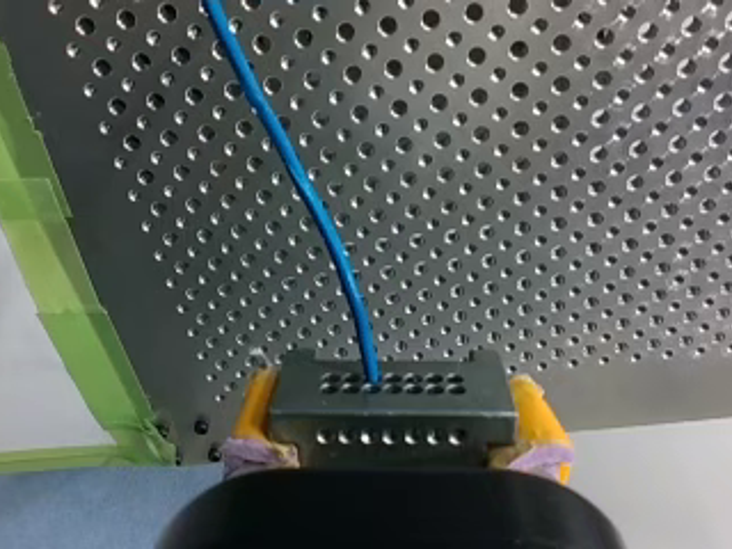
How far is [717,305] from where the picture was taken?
1.318ft

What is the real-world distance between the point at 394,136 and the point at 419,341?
0.454 feet

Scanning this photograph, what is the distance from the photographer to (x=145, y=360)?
0.444 m

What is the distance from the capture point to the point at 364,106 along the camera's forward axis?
338 millimetres

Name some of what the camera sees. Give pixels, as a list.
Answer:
- dark connector (390, 394)
- blue cable (307, 191)

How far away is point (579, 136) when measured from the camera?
1.141ft

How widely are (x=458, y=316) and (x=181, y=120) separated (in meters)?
0.193

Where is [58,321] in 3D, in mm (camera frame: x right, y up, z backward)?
(-187, -29, -426)

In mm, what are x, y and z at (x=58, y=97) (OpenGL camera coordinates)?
(-149, 86, -342)

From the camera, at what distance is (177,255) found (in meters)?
0.394

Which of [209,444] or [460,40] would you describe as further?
[209,444]

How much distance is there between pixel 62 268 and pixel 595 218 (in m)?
0.302

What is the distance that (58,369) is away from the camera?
451 millimetres

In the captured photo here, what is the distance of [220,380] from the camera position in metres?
0.452

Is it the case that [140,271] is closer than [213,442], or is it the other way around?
[140,271]

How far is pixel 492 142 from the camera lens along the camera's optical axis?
34.7 cm

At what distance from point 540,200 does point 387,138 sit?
0.089 metres

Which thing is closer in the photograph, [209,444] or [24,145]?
[24,145]
